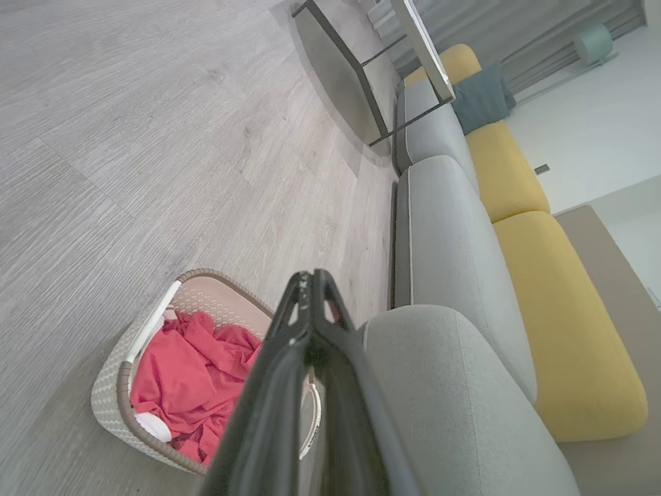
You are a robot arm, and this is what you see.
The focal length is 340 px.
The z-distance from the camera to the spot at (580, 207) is 228 cm.
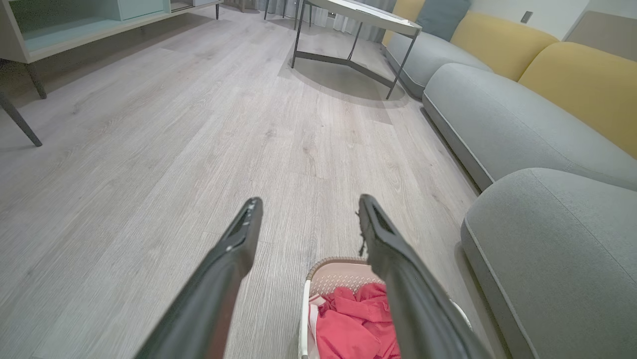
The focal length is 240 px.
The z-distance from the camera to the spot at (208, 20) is 225 cm.
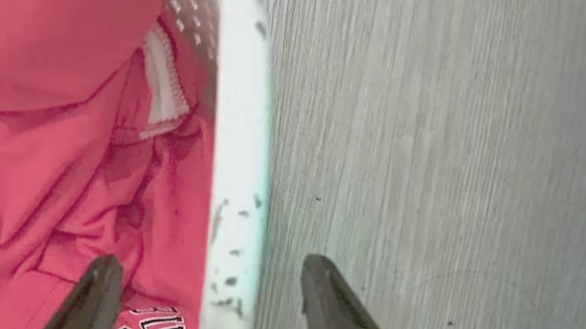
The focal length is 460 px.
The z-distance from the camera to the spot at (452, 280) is 27 cm.
